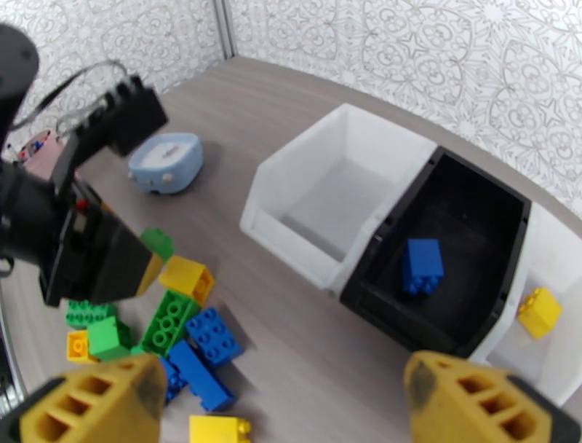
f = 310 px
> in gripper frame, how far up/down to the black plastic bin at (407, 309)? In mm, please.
down by 73 millimetres
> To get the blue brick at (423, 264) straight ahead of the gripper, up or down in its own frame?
down
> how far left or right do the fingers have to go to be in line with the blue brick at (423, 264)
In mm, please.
right by 116 millimetres
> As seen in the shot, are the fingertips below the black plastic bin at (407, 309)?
yes
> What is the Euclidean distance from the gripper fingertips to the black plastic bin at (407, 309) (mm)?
roughly 156 millimetres
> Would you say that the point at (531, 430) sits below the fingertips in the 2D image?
yes
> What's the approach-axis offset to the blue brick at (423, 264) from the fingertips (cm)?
roughly 14.7 centimetres
